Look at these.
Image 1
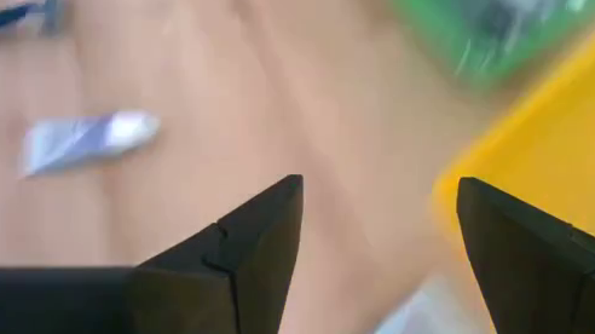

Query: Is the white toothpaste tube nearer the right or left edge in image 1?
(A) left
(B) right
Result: A
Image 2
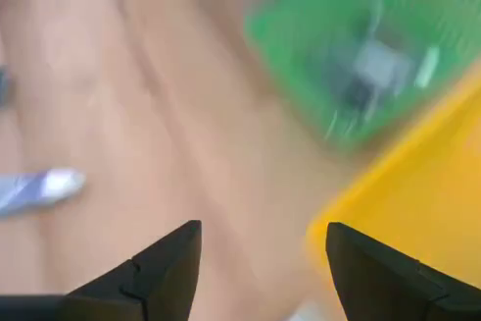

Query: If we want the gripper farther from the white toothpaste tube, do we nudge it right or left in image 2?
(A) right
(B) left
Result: A
